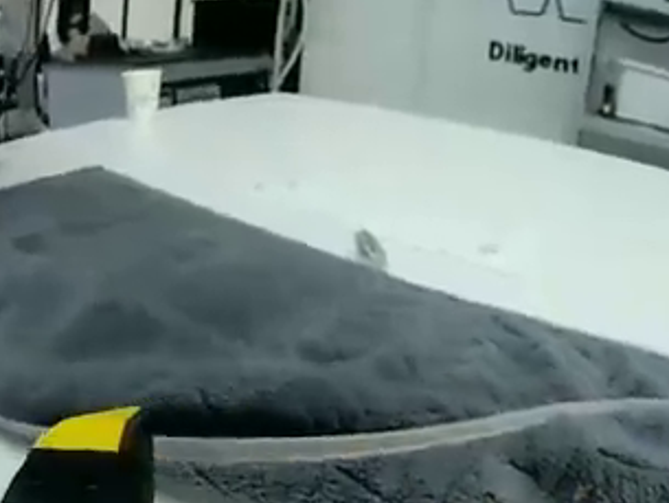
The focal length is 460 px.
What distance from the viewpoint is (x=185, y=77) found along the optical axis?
2311mm

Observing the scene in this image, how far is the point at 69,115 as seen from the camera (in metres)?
2.428

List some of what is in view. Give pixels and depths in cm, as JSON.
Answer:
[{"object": "towel", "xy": [334, 321], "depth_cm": 25.5}]

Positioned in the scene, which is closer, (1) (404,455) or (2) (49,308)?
(1) (404,455)

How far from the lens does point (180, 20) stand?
405.9 cm

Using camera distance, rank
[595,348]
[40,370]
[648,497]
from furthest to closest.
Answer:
[595,348]
[40,370]
[648,497]

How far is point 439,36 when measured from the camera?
240.9 cm

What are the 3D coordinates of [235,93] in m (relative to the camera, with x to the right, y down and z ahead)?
(-0.614, -0.932, 2.647)

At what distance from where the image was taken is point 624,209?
473 mm

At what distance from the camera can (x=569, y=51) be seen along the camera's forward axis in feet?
6.855

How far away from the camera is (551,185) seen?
535mm

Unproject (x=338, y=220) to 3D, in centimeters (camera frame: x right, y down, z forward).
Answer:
(0.4, -2.6, 39.4)

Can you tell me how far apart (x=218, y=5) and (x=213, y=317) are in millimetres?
3940

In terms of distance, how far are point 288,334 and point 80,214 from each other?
0.242 meters

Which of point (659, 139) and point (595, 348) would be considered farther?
point (659, 139)

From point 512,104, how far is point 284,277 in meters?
2.443

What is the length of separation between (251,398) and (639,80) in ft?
7.124

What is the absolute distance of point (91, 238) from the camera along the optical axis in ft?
1.063
